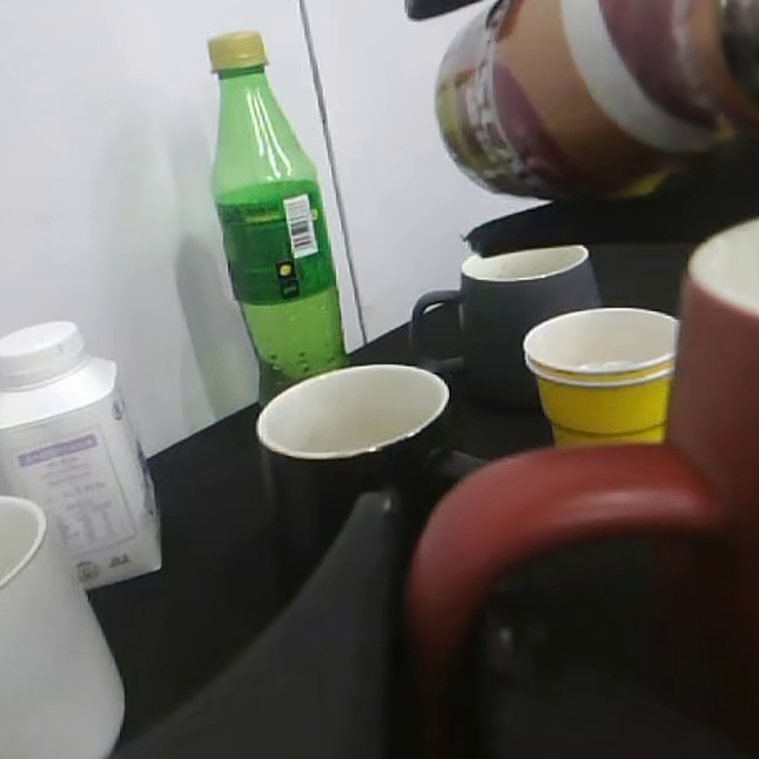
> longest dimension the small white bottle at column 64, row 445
I make the small white bottle at column 64, row 445 about 12.5 cm.
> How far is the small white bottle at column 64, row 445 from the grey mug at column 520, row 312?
Estimated: 24.6 cm.
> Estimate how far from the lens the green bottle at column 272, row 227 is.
Roughly 44.8 cm from the viewpoint.
